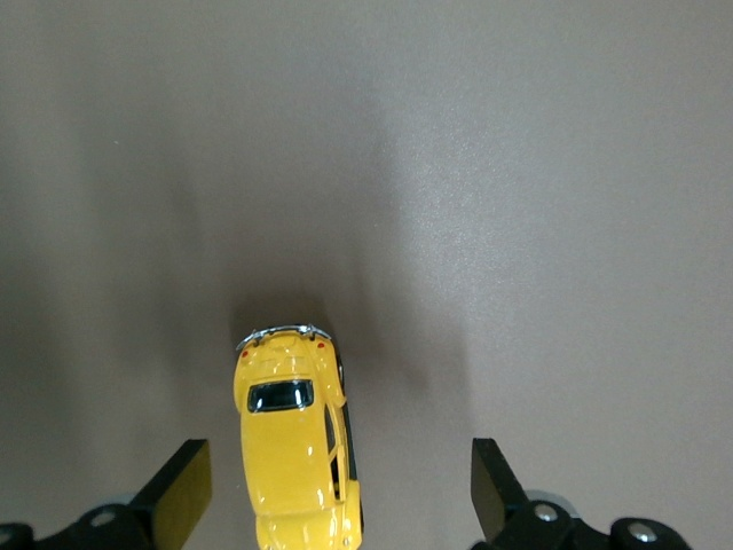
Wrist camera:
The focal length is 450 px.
Question: Depth to the spot at (373, 85), please. Use centimetres. Number only.
Answer: 18.7

Question: What's the depth to the spot at (494, 85)? Use centimetres. Number only.
Answer: 18.7

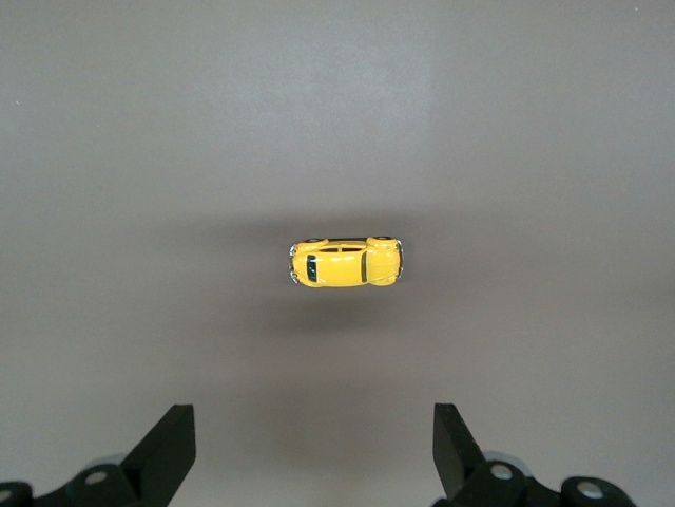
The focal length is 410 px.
Question: Depth to the spot at (291, 49), please. Use centimetres. Number only.
Answer: 36.8

Question: What's the depth to the spot at (175, 450)? Use centimetres. Number only.
Answer: 13.4

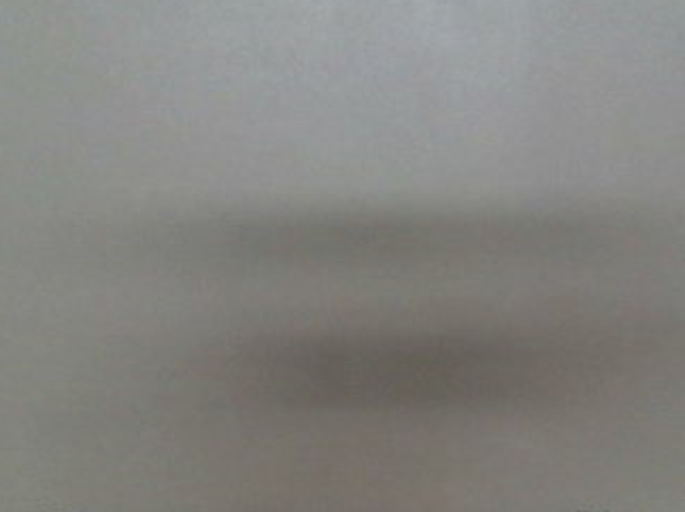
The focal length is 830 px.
Question: Depth to the spot at (67, 158), please. Use centimetres. Number only.
Answer: 48.7

Question: What's the depth to the spot at (132, 479)? Use centimetres. Number only.
Answer: 52.3

